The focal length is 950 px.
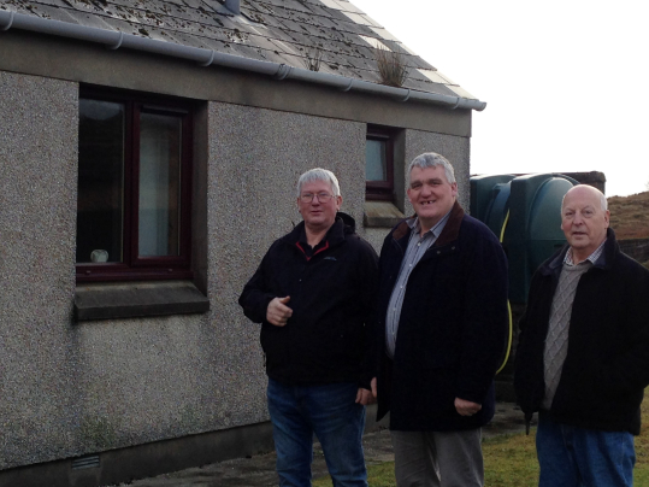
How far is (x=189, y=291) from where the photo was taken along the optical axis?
309 inches

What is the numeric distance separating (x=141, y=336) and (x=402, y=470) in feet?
11.0

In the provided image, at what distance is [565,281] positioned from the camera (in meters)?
4.29

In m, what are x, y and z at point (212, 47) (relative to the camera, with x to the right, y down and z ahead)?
(-0.93, -1.62, 7.91)

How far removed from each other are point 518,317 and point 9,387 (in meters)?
6.45

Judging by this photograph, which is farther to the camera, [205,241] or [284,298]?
[205,241]

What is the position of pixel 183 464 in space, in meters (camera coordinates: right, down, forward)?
(-1.14, 1.79, 7.70)

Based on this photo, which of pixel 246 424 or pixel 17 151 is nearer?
pixel 17 151

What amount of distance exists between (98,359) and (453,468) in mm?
3533

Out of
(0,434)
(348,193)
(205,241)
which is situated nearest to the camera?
(0,434)

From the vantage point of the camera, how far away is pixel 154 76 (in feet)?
24.4

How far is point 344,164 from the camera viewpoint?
9.20 meters

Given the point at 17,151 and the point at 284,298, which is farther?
the point at 17,151

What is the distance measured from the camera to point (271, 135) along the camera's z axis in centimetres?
842

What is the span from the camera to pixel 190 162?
800cm

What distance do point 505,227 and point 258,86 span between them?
11.9 feet

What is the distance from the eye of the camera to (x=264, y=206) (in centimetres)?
839

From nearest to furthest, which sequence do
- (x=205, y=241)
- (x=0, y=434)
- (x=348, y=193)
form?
(x=0, y=434) → (x=205, y=241) → (x=348, y=193)

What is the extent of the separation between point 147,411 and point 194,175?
1.98m

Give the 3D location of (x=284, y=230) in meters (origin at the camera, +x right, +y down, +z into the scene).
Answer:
(-0.35, -0.11, 8.51)

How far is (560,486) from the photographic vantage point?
4228 millimetres

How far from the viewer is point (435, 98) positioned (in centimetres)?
1000

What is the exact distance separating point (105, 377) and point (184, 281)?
3.99 ft
